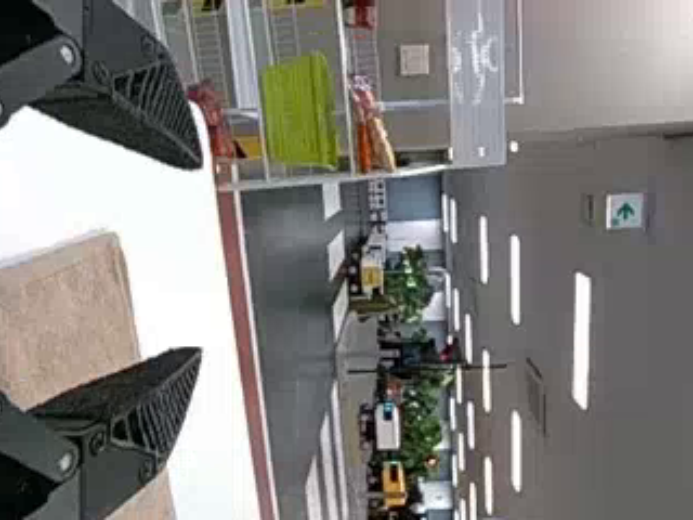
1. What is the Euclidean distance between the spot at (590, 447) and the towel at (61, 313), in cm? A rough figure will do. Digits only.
485
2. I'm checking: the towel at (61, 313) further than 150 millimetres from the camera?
yep
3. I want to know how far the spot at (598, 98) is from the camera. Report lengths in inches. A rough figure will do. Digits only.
77
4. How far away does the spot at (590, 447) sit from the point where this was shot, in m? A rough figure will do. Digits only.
4.18
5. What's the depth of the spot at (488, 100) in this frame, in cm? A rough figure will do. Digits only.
162
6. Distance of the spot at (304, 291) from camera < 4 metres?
nope
